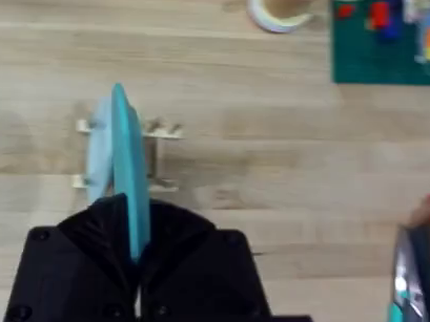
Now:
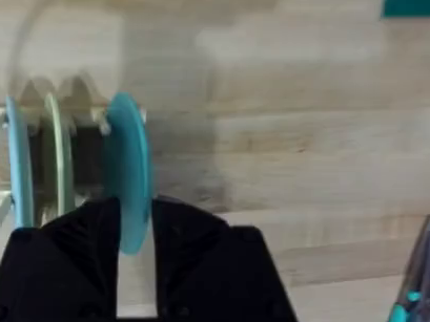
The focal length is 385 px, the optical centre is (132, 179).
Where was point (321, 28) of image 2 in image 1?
[293, 86]
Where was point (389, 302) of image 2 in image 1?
[384, 301]
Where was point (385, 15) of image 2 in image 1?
[335, 81]
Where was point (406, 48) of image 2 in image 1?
[353, 101]
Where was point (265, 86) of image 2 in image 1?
[260, 120]
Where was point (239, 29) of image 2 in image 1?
[239, 84]
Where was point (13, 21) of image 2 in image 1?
[100, 73]
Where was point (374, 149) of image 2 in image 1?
[345, 169]
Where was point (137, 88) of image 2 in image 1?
[175, 117]
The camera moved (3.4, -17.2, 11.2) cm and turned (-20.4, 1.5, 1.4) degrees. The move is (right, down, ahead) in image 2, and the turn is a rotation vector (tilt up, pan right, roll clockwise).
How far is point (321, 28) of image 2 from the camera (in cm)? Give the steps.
In image 1: (293, 86)
Lens distortion: small
Without the rotation = (293, 86) rotated by (20.4, -1.5, -1.4) degrees = (303, -83)
Parallax in y = -83 − 28 = -111 px
Pixels from centre = -83 − 179 = -262 px
Depth = (focal length × move down − pixels from centre × move ahead) / parallax = (385 × (-17.2) − (-262) × 11.2) / (-111) = (-6622 − (-2934.4)) / (-111) = -3687.6 / (-111) = 33.2 cm
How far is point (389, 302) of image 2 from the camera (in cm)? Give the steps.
In image 1: (384, 301)
Lens distortion: small
Without the rotation = (384, 301) rotated by (20.4, -1.5, -1.4) degrees = (361, 154)
Parallax in y = 154 − 302 = -148 px
Pixels from centre = 154 − 179 = -25 px
Depth = (focal length × move down − pixels from centre × move ahead) / parallax = (385 × (-17.2) − (-25) × 11.2) / (-148) = (-6622 − (-280)) / (-148) = -6342 / (-148) = 42.9 cm
